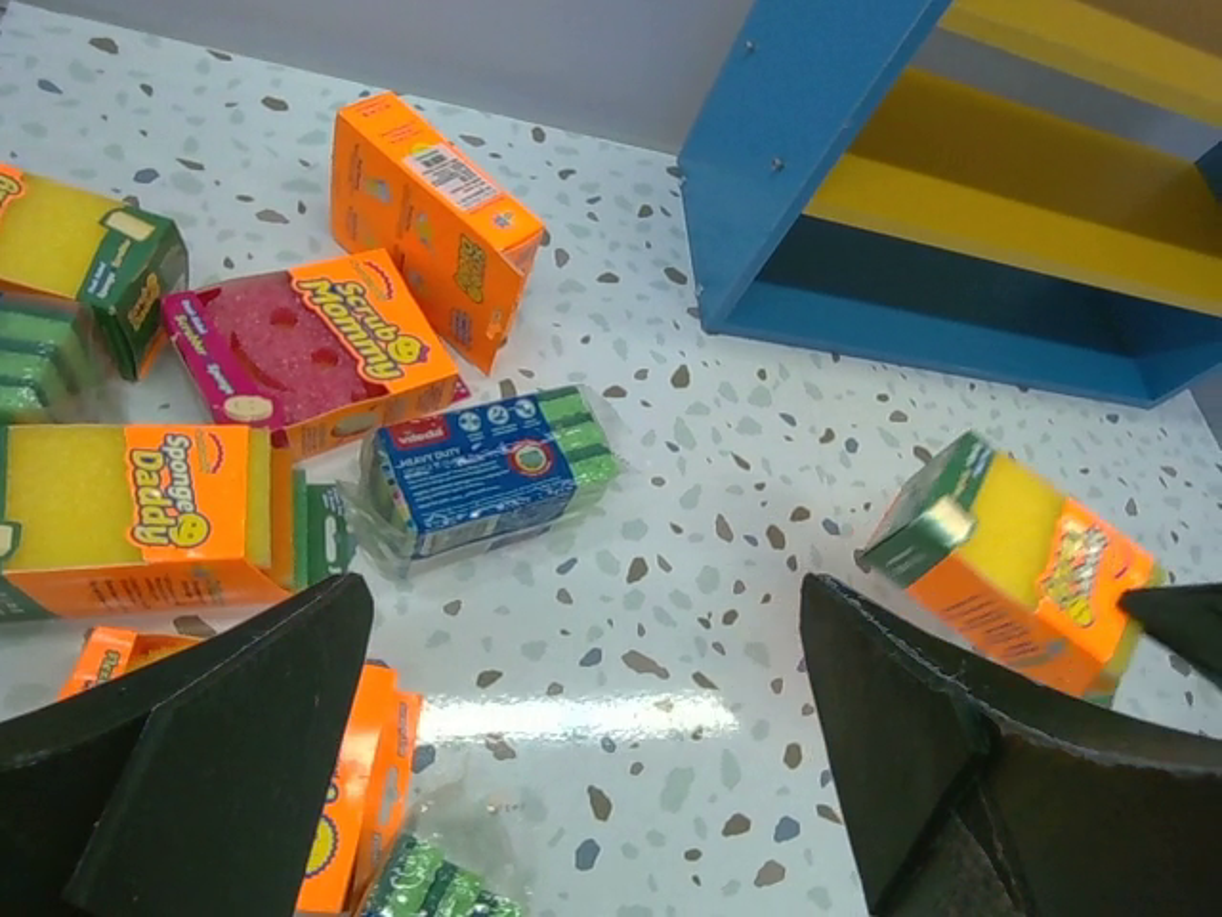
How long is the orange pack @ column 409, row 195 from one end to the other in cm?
Looks like 15.1cm.

